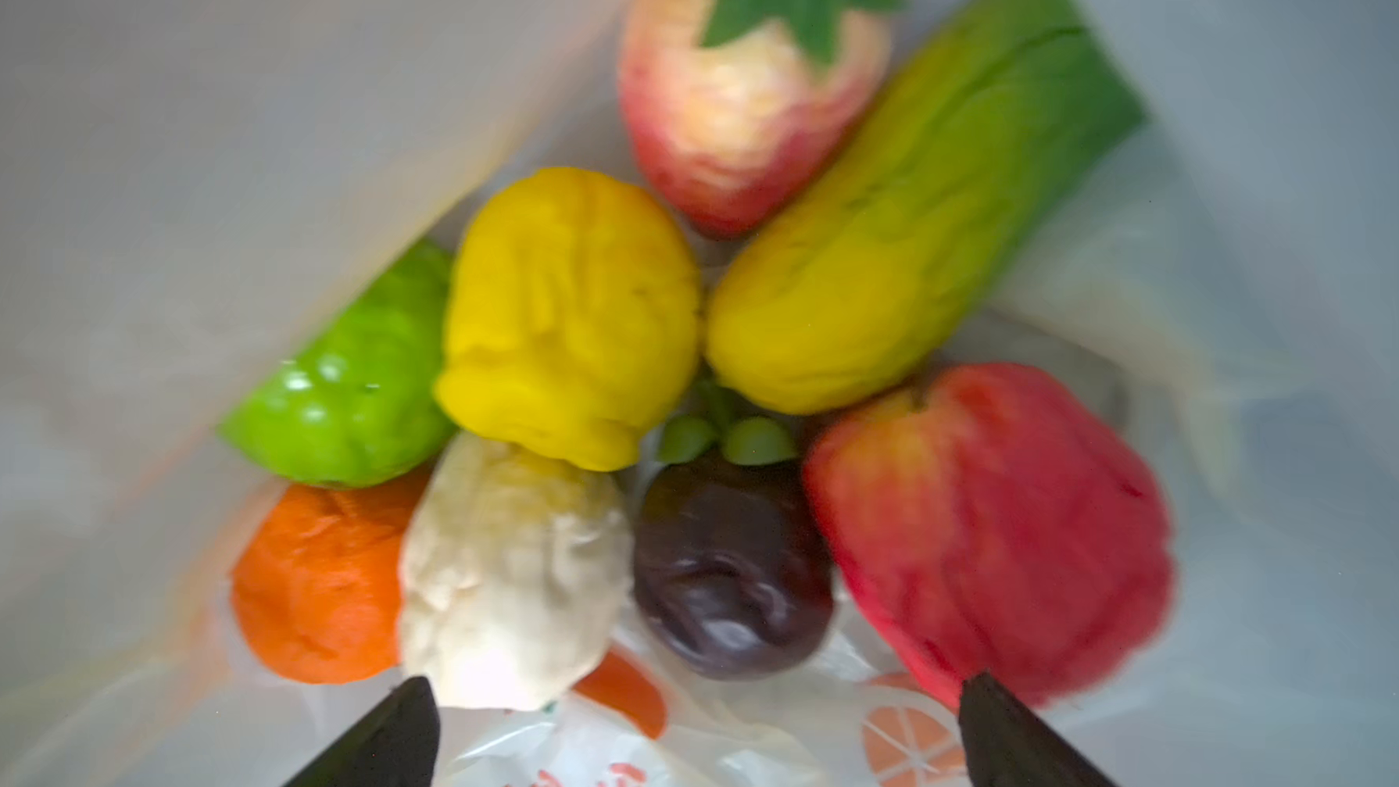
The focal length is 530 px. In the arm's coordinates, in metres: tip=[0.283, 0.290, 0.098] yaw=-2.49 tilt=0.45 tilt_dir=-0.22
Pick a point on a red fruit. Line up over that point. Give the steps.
Red fruit: pixel (989, 509)
Spot straight below the gripper: (730, 617)
Offset right in the picture ~ 0.051 m
Offset up in the picture ~ 0.030 m
Picture right, in the arm's axes = (cos(yaw), sin(yaw)) = (cos(-2.49), sin(-2.49)) = (-0.795, -0.606)
Picture up, in the arm's axes = (-sin(yaw), cos(yaw)) = (0.606, -0.795)
Move = offset right * picture right + offset up * picture up = 0.051 * (-0.795, -0.606) + 0.030 * (0.606, -0.795) = (-0.022, -0.055) m
Target = tip + move = (0.283, 0.290) + (-0.022, -0.055) = (0.261, 0.235) m
Distance to move = sqrt((-0.022)**2 + (-0.055)**2) = 0.059 m
Lined up already (within 0.02 m)? 0.059 >= 0.02, so no
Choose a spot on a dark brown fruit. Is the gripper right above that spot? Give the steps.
Dark brown fruit: pixel (733, 595)
Spot straight below the gripper: (730, 617)
Offset right in the picture ~ 0.000 m
Offset up in the picture ~ 0.005 m
Picture right, in the arm's axes = (cos(yaw), sin(yaw)) = (cos(-2.49), sin(-2.49)) = (-0.795, -0.606)
Picture up, in the arm's axes = (-sin(yaw), cos(yaw)) = (0.606, -0.795)
Move = offset right * picture right + offset up * picture up = 0.000 * (-0.795, -0.606) + 0.005 * (0.606, -0.795) = (0.003, -0.004) m
Target = tip + move = (0.283, 0.290) + (0.003, -0.004) = (0.286, 0.286) m
Distance to move = sqrt(0.003**2 + (-0.004)**2) = 0.005 m
Lined up (within 0.02 m)? 0.005 < 0.02, so yes
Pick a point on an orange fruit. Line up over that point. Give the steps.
Orange fruit: pixel (316, 591)
Spot straight below the gripper: (730, 617)
Offset right in the picture ~ -0.124 m
Offset up in the picture ~ -0.010 m, ignoring height (the point only appears above the landing spot because of the viewpoint)
Picture right, in the arm's axes = (cos(yaw), sin(yaw)) = (cos(-2.49), sin(-2.49)) = (-0.795, -0.606)
Picture up, in the arm's axes = (-sin(yaw), cos(yaw)) = (0.606, -0.795)
Move = offset right * picture right + offset up * picture up = -0.124 * (-0.795, -0.606) + (-0.010) * (0.606, -0.795) = (0.093, 0.083) m
Target = tip + move = (0.283, 0.290) + (0.093, 0.083) = (0.376, 0.373) m
Distance to move = sqrt(0.093**2 + 0.083**2) = 0.125 m
Lined up already (within 0.02 m)? 0.125 >= 0.02, so no
